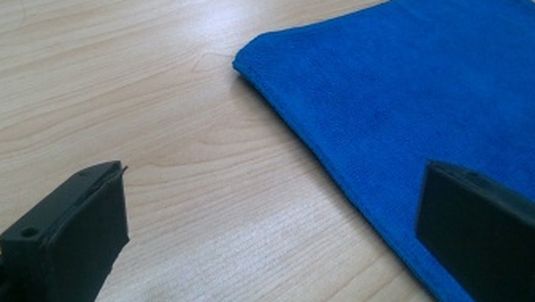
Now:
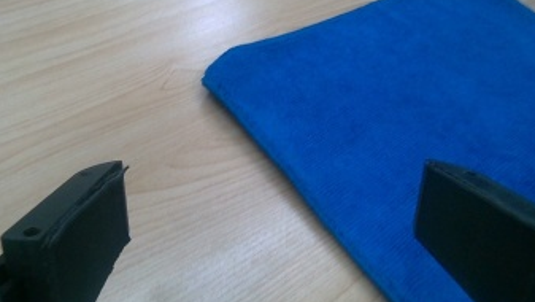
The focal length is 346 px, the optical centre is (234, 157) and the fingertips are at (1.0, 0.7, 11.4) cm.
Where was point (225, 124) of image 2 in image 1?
[255, 106]
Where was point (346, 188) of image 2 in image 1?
[371, 170]
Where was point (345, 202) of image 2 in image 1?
[370, 183]
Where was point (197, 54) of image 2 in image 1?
[226, 40]
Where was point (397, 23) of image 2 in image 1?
[418, 19]
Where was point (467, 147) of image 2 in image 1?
[486, 137]
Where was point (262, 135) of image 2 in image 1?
[292, 117]
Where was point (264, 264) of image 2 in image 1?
[294, 236]
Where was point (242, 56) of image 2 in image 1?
[270, 43]
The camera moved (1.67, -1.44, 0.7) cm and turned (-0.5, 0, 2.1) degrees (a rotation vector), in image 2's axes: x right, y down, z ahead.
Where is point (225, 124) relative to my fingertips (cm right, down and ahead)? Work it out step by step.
In image 1: (255, 106)
Lens distortion: small
Without the rotation = (255, 106) rotated by (0.5, 0, -2.1) degrees = (253, 102)
Disparity in x = 253 - 225 = 28 px
Pixels from centre = 253 - 234 = 19 px
Depth = (focal length * move right - pixels from centre * move ahead) / disparity = (346 * 1.67 - 19 * 0.7) / 28 = (577.82 - 13.3) / 28 = 564.52 / 28 = 20.2 cm
Right of the camera = (x - centre x) * depth / focal length = (225 - 234) * 20.2 / 346 = -0.5 cm
Down from the camera = (y - centre y) * depth / focal length = (124 - 157) * 20.2 / 346 = -1.9 cm
From the fingertips = (right, down, depth) - fingertips = (-0.5, -1.9, 20.2) - (1.0, 0.7, 11.4) = (-1.5, -2.6, 8.8) cm
If I closed now, would that point be between the fingertips? no
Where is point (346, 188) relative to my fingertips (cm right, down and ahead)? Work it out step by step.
In image 1: (371, 170)
Lens distortion: small
Without the rotation = (371, 170) rotated by (0.5, 0, -2.1) degrees = (371, 162)
Disparity in y = 162 - 188 = -26 px
Pixels from centre = 162 - 157 = 5 px
Depth = (focal length * move down - pixels from centre * move ahead) / disparity = (346 * (-1.44) - 5 * 0.7) / (-26) = (-498.24 - 3.5) / (-26) = -501.74 / (-26) = 19.3 cm
Right of the camera = (x - centre x) * depth / focal length = (346 - 234) * 19.3 / 346 = 6.2 cm
Down from the camera = (y - centre y) * depth / focal length = (188 - 157) * 19.3 / 346 = 1.7 cm
From the fingertips = (right, down, depth) - fingertips = (6.2, 1.7, 19.3) - (1.0, 0.7, 11.4) = (5.2, 1.0, 7.9) cm
If I closed now, would that point be between the fingertips? no
